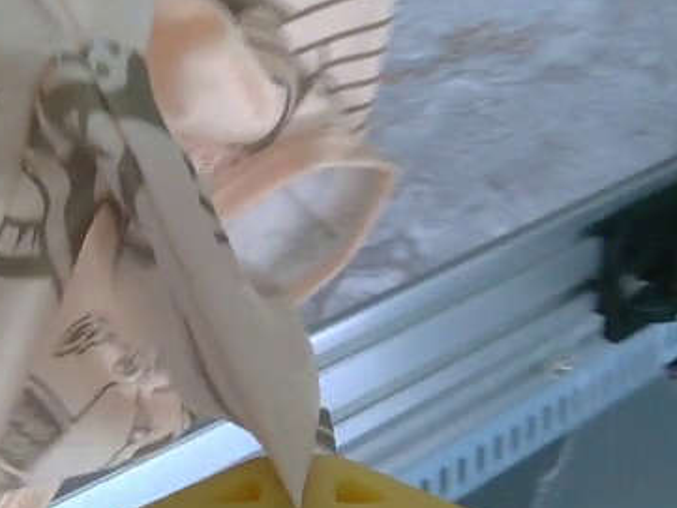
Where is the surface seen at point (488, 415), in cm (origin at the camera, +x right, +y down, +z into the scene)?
(6.9, 7.4, 35.0)

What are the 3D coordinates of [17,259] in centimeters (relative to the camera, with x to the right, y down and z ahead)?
(-6.4, 0.1, 14.3)

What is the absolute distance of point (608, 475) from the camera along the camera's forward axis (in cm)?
44.0

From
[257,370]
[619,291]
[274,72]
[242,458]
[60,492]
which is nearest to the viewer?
[257,370]

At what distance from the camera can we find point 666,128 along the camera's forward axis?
342 millimetres

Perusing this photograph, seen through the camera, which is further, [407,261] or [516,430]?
[516,430]

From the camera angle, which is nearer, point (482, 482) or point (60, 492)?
point (60, 492)

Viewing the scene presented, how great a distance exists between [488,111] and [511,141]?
19 mm

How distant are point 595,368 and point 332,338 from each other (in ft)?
0.570

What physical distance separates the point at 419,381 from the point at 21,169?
0.686 feet

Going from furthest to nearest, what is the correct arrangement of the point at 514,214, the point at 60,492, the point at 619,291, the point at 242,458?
1. the point at 619,291
2. the point at 514,214
3. the point at 242,458
4. the point at 60,492

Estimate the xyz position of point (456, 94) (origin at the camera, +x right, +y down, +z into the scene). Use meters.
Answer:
(0.042, -0.057, 0.263)

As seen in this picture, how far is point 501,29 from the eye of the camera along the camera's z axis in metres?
0.262

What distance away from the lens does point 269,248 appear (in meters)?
0.237

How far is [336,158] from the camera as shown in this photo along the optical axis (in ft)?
0.734

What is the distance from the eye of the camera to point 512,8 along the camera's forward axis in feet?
0.858

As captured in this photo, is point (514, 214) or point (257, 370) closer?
point (257, 370)

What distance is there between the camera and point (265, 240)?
0.235m

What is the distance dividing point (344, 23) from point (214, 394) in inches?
6.36

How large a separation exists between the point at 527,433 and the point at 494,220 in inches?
5.13

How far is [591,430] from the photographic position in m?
0.409

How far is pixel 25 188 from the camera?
14.4 centimetres

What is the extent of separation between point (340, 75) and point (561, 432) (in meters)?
0.247
